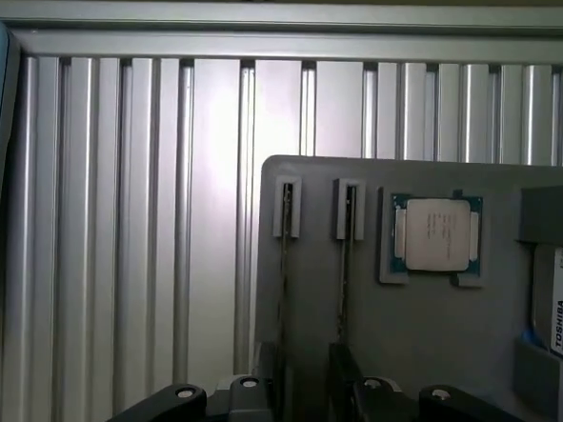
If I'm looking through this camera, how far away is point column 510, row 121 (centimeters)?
24.4
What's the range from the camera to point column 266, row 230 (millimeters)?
235
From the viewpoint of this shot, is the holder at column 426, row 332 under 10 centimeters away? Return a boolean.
False
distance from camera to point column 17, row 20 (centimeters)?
24.1
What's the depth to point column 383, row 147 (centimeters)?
24.2
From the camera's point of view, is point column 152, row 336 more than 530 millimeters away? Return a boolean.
False
